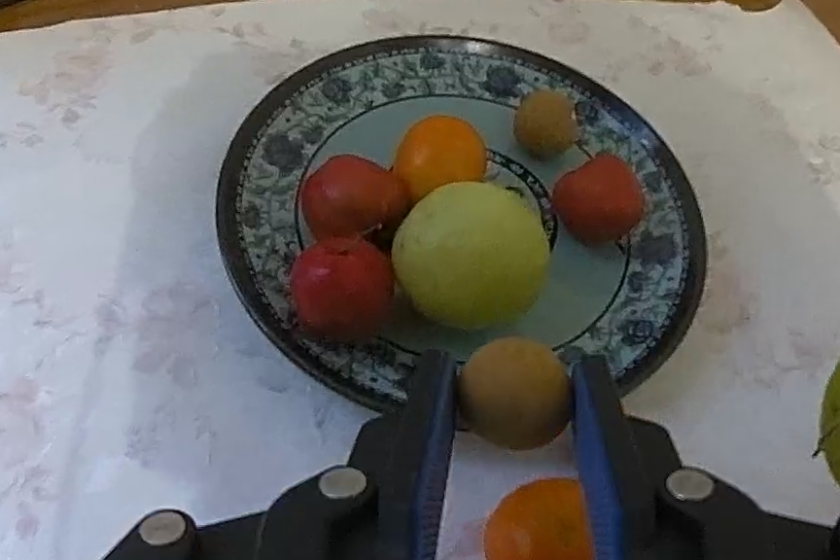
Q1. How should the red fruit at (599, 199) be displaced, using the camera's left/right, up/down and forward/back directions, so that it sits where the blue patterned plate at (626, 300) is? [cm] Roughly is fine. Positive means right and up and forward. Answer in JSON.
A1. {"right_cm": 1, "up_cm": -4, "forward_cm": 0}

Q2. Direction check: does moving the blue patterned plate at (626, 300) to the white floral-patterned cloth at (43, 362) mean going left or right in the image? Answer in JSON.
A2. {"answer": "left"}

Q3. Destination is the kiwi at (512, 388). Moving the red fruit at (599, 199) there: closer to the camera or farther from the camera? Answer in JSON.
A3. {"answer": "closer"}

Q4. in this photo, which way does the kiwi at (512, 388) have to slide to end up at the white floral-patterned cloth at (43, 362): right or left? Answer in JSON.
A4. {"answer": "left"}

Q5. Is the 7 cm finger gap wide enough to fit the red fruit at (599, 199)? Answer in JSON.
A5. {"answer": true}

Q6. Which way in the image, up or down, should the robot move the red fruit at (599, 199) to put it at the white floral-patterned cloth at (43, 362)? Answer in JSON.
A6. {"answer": "down"}

